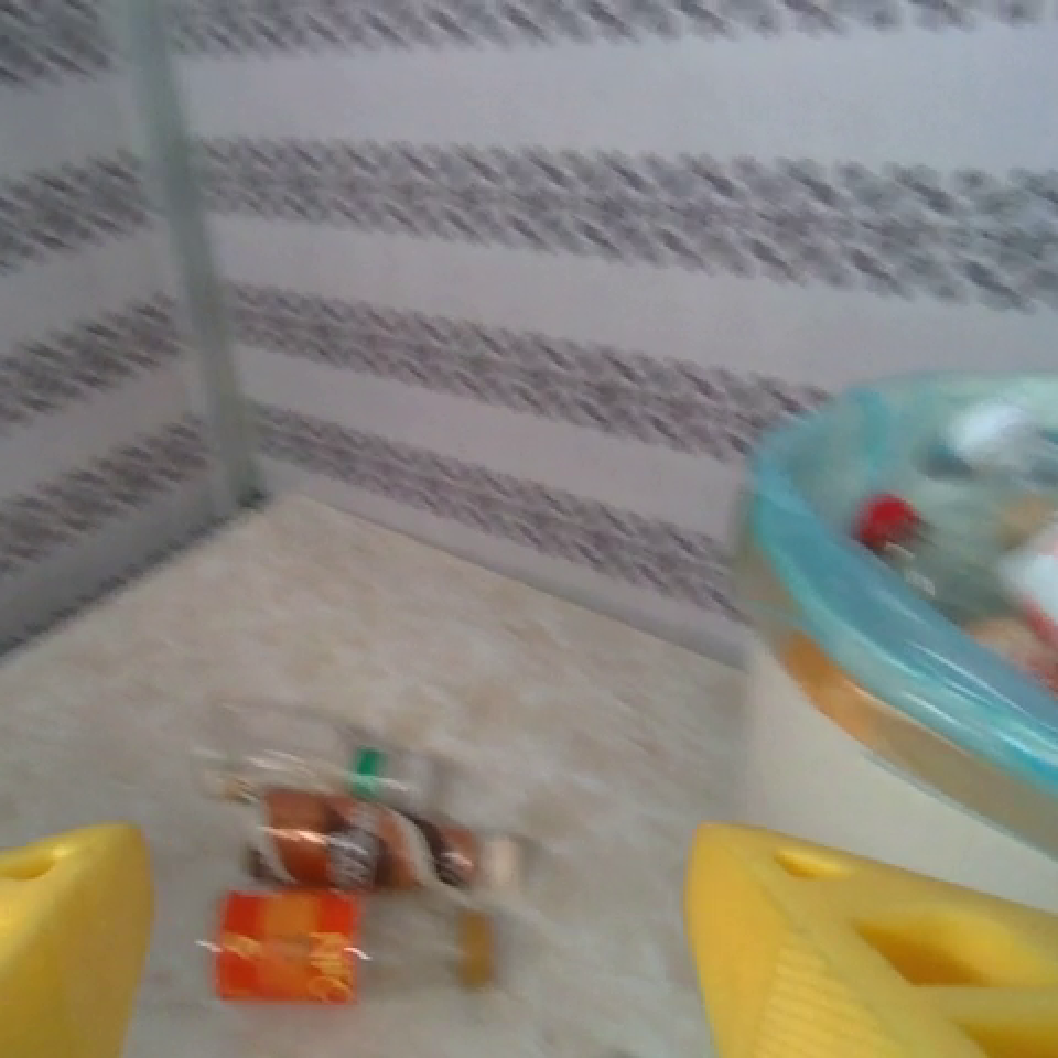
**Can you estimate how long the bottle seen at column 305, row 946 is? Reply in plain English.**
It measures roughly 15.7cm.

